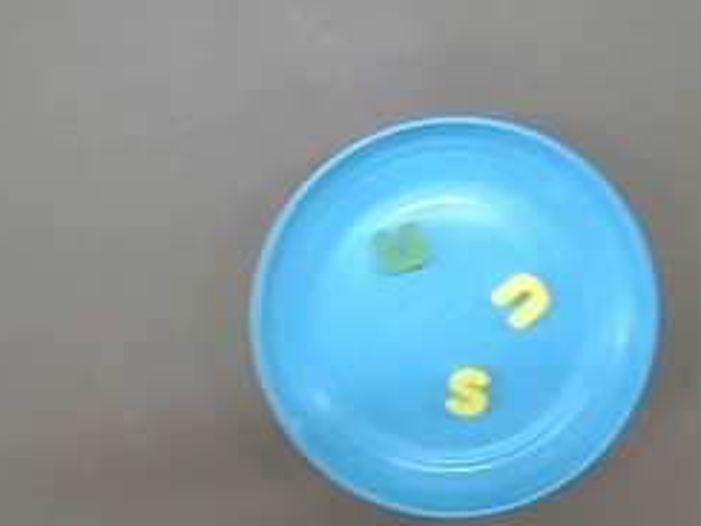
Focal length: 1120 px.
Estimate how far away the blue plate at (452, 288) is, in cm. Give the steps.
Real span ≈ 20.0 cm
Edge pixels: (251, 317), (659, 317)
Apparent span = 659 − 251 = 408 px
Depth = focal length × real span / apparent span = 1120 × 20.0 / 408 = 54.9 cm
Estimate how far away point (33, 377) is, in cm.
56.4
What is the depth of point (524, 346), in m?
0.565
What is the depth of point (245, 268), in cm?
56.3
